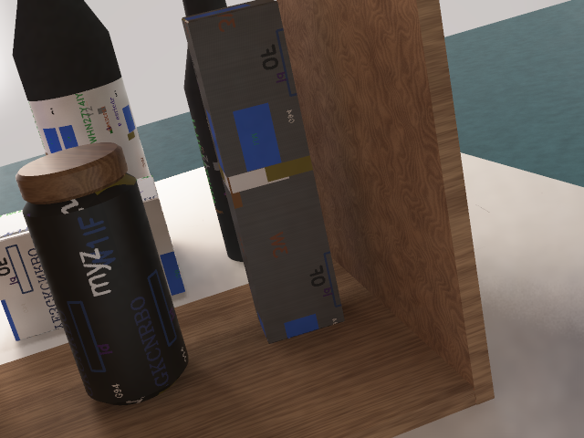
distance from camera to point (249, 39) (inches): 15
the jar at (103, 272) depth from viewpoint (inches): 15
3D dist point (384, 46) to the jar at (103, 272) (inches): 7
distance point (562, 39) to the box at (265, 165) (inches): 185
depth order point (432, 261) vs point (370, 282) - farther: point (370, 282)
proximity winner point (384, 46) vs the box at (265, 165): point (384, 46)
